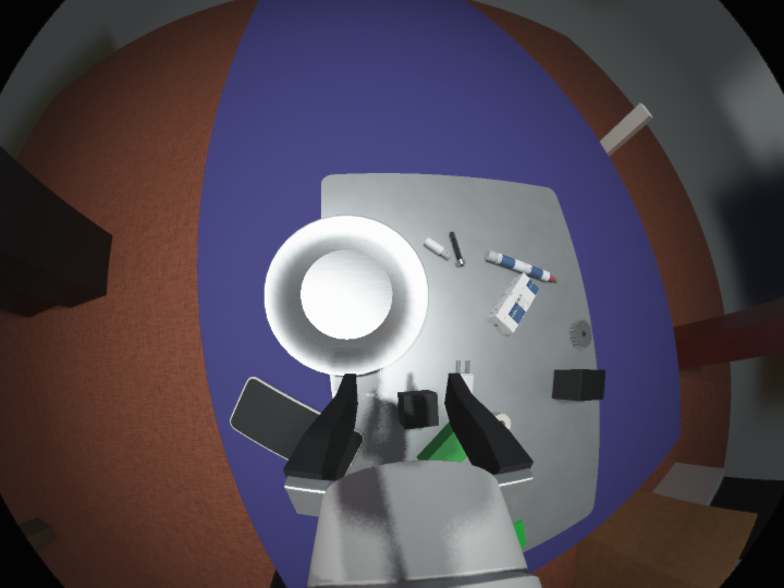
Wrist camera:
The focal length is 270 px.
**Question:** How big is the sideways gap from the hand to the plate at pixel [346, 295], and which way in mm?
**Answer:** 56mm left

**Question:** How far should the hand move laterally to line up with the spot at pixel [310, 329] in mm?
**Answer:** 96mm left

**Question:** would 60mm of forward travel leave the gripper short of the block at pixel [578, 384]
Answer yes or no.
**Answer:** yes

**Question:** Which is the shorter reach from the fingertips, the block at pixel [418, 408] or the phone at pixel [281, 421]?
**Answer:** the block

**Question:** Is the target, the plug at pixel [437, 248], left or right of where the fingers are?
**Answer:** right

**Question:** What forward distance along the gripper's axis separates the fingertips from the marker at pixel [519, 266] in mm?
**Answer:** 214mm

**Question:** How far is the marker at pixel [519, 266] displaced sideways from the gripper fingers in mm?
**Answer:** 177mm right

